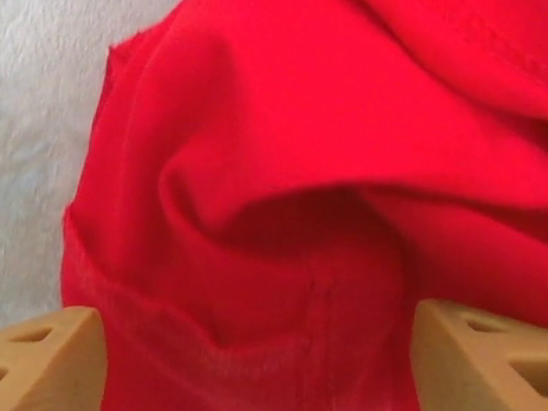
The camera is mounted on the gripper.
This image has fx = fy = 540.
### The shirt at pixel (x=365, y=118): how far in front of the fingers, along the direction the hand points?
About 5 millimeters

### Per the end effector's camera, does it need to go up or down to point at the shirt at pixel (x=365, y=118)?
Up

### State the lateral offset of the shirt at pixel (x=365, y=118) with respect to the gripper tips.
Right 17 millimeters

